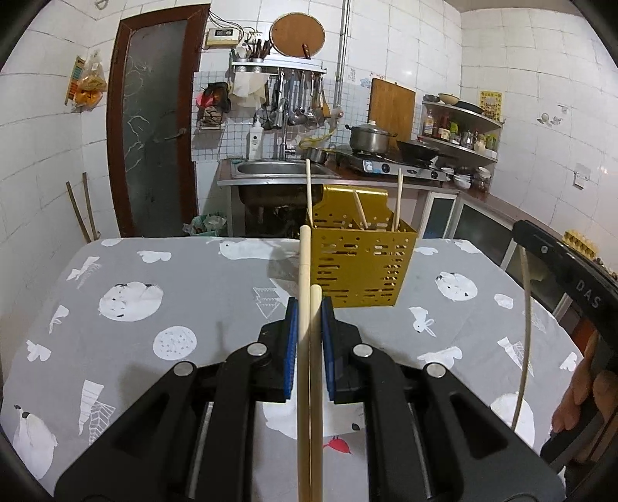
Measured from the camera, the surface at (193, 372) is 0.06 m away.
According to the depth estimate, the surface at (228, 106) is 1.16 m from the camera.
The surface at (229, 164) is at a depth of 1.22 m.
